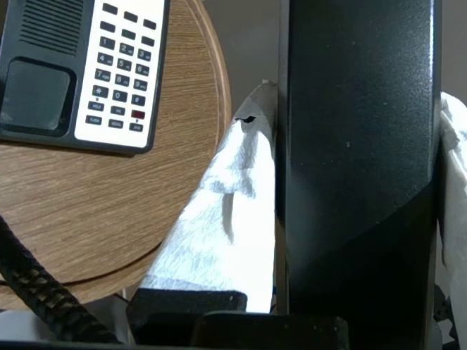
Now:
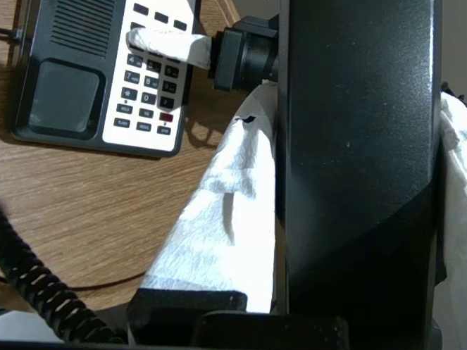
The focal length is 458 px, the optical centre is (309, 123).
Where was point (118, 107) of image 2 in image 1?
[90, 105]
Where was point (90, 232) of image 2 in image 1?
[64, 229]
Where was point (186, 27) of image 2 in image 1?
[155, 26]
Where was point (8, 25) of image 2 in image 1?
out of view
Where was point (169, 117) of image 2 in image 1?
[141, 114]
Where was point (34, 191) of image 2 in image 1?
[7, 189]
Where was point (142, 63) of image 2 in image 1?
[113, 61]
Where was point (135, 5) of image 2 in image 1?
[104, 5]
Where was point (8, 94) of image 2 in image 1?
out of view
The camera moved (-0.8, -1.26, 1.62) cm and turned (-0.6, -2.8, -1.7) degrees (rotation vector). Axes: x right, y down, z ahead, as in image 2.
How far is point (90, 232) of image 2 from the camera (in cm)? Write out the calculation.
Same point in image 1: (64, 229)
Lens distortion: small
Corrected for the turn = (64, 229) rotated by (0.6, 2.8, 1.7) degrees = (90, 215)
Parallax in y = 215 - 232 = -17 px
Pixels from centre = 215 - 123 = 92 px
Depth = (focal length × move down - pixels from centre × move ahead) / parallax = (458 × (-1.26) - 92 × 1.62) / (-17) = (-577.08 - 149.04) / (-17) = -726.12 / (-17) = 42.7 cm
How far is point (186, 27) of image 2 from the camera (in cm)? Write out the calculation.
Same point in image 1: (155, 26)
Lens distortion: small
Corrected for the turn = (155, 26) rotated by (0.6, 2.8, 1.7) degrees = (182, 18)
Parallax in y = 18 - 27 = -9 px, too small to triangulate
Depth by eye ≈ 46.8 cm
